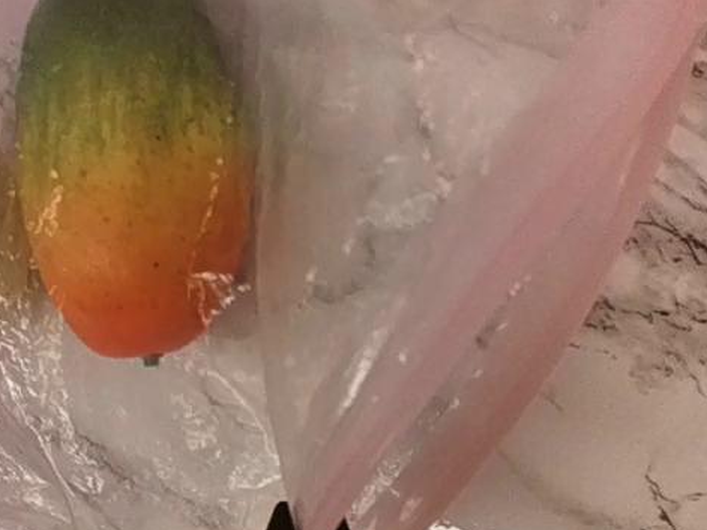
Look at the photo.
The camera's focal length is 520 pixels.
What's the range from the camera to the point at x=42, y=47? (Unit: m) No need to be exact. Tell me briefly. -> Its depth is about 0.10 m.
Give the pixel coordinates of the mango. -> x=131, y=156
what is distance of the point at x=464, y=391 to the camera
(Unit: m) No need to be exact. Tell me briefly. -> I'd estimate 0.12 m.
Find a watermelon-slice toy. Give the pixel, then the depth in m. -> There isn't a watermelon-slice toy in this view.
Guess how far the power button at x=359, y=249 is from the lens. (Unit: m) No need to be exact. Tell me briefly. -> I can't spot any power button.
